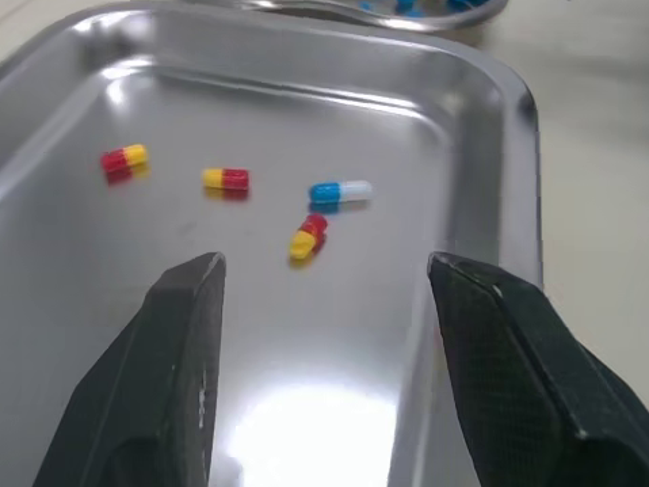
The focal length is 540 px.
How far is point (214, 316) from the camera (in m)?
0.101
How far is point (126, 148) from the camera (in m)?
0.213
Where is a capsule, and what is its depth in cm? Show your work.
Location: (358, 190)
Opposite edges: (309, 194), (371, 189)
Apparent size = sqrt((371 - 309)^2 + (194 - 189)^2) = 62 px
Actual size: about 2.3 cm
Depth = focal length * actual size / apparent size = 540 * 2.3 / 62 = 20.0 cm
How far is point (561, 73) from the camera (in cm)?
25.2
